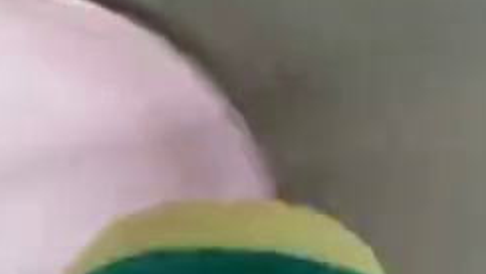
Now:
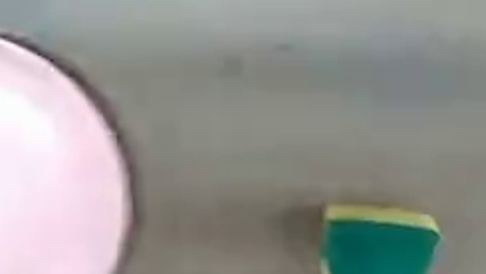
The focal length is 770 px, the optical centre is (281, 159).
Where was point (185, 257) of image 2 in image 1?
[345, 223]
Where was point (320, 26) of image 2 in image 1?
out of view
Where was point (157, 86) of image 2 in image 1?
out of view
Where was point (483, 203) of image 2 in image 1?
out of view
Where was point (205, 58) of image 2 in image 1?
out of view
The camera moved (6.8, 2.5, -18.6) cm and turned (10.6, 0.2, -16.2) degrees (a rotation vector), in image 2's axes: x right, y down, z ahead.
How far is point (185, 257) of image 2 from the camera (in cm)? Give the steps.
Match in image 1: (345, 223)
Lens distortion: small
With the camera's turn undone = (345, 223) rotated by (-10.6, -0.2, 16.2) degrees = (303, 384)
Shift in y = 384 - 257 = 127 px
Pixels from centre = 384 - 159 = 225 px
Depth = (focal length * move down - pixels from centre * move ahead) / shift = (770 * 2.5 - 225 * (-18.6)) / 127 = (1925 - (-4185)) / 127 = 6110 / 127 = 48.1 cm
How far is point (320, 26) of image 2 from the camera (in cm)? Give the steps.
Match in image 1: out of view, so can't triangulate
Depth ~ 45.3 cm
